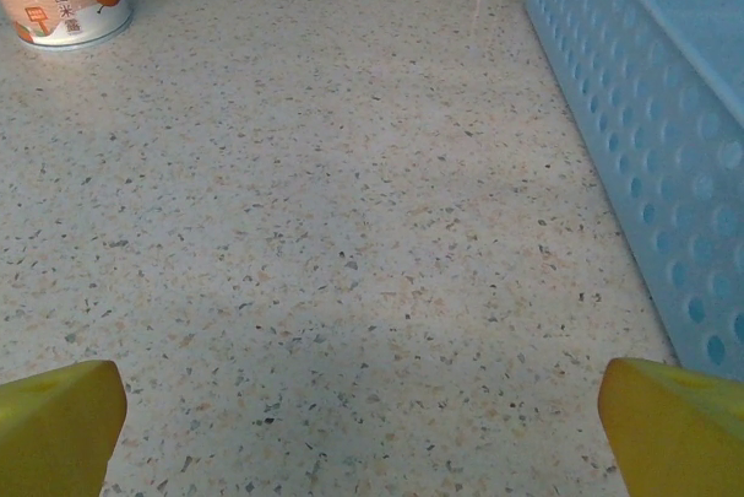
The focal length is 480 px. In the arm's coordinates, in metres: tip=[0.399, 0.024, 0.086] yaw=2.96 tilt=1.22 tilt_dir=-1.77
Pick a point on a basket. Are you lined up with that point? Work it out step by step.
Basket: at (646, 92)
Going straight down, the gripper lands at: (350, 486)
Offset right in the image: about 0.115 m
Offset up in the image: about 0.124 m
Image right, in the arm's axes = (cos(yaw), sin(yaw)) = (cos(2.96), sin(2.96)) = (-0.984, 0.181)
Image up, in the arm's axes = (-sin(yaw), cos(yaw)) = (-0.181, -0.984)
Move = offset right * image right + offset up * image up = 0.115 * (-0.984, 0.181) + 0.124 * (-0.181, -0.984) = (-0.136, -0.101) m
New position = tip + move = (0.399, 0.024) + (-0.136, -0.101) = (0.263, -0.077) m
Distance to move = sqrt((-0.136)^2 + (-0.101)^2) = 0.169 m
Lined up (within 0.02 m)? 0.169 >= 0.02, so no
